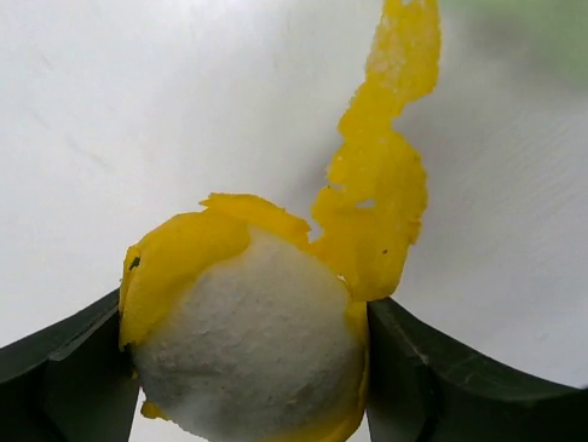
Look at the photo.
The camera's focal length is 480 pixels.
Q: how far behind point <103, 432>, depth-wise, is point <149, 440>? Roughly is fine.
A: 28 cm
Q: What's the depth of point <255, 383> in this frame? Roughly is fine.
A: 10 cm
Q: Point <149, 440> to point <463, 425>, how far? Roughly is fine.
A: 38 cm
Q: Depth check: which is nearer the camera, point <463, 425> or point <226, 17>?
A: point <463, 425>
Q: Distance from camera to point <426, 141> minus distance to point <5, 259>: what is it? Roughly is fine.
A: -8 cm
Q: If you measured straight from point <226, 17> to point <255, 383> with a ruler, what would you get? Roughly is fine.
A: 19 cm
